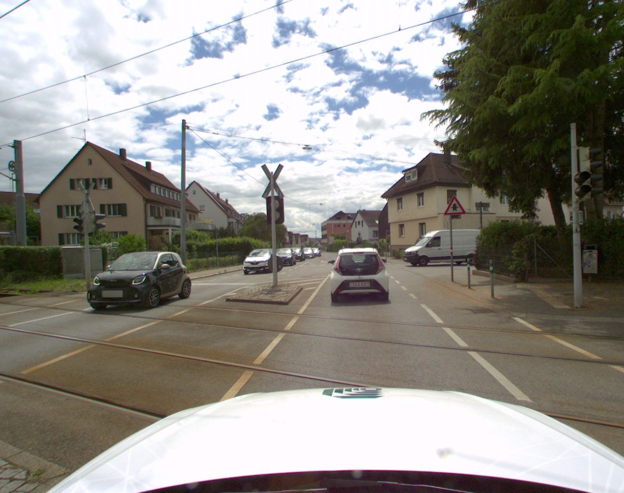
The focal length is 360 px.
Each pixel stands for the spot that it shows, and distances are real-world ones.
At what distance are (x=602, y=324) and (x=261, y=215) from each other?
5308 cm

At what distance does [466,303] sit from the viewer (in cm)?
882

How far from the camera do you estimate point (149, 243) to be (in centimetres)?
4074

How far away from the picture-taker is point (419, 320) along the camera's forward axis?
7.21 meters

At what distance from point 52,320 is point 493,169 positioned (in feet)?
42.8

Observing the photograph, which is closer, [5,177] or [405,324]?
[405,324]

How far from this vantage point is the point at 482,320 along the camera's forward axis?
6942 millimetres

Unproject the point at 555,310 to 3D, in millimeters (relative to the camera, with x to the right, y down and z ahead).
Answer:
(5266, 1373, 7317)

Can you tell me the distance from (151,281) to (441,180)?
28122 millimetres

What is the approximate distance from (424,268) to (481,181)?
394 inches

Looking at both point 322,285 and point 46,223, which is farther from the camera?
point 46,223

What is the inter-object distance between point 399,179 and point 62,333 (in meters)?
36.6

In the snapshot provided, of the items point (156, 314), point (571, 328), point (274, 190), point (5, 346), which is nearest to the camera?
point (571, 328)

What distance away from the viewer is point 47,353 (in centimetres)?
609

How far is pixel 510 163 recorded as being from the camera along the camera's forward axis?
13.1 m

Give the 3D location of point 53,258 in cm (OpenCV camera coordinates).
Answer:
(-1202, 57, 1846)

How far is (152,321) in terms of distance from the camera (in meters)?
8.47

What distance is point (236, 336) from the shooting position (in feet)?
21.8

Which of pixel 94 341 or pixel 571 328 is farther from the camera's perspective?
pixel 94 341

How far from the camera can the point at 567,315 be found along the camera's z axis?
6910 mm

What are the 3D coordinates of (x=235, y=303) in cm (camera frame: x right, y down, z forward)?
(-211, 159, 1059)

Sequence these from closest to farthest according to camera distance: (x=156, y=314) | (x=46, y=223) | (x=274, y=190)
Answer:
(x=156, y=314)
(x=274, y=190)
(x=46, y=223)

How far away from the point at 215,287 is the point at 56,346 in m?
8.93
